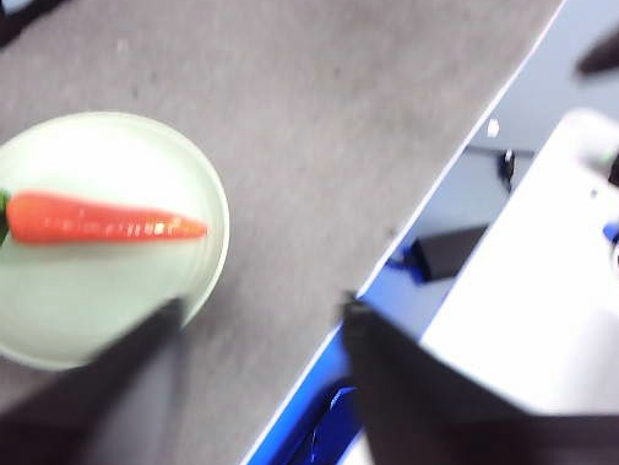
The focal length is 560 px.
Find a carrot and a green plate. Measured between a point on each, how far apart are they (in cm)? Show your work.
Carrot: at (41, 219), depth ≈ 39.3 cm
Green plate: at (60, 301), depth ≈ 40.4 cm
Gap in the image plane ≈ 6.1 cm
Depth gap = 40.4 - 39.3 = 1.1 cm
Straight-line distance = sqrt(gap in the image plane^2 + depth gap^2) = sqrt(6.1^2 + 1.1^2) = 6.2 cm
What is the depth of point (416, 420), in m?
0.086
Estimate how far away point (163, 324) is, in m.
0.110
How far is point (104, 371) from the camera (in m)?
0.092
